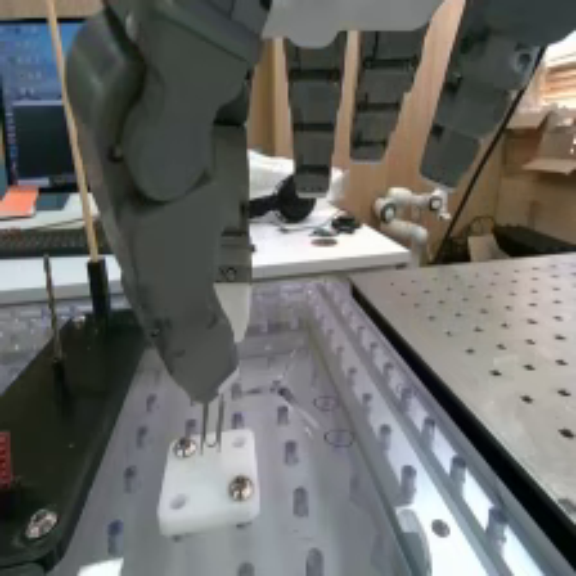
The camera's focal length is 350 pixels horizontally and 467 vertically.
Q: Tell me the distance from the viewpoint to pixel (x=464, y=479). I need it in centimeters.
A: 15.4
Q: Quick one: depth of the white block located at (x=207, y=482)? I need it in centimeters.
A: 14.5
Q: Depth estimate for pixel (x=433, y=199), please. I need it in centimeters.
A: 259.4
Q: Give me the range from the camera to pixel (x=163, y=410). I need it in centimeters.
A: 19.7
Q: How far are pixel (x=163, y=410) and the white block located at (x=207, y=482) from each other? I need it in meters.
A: 0.064
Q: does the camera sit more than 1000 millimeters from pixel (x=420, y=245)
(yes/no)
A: Yes.
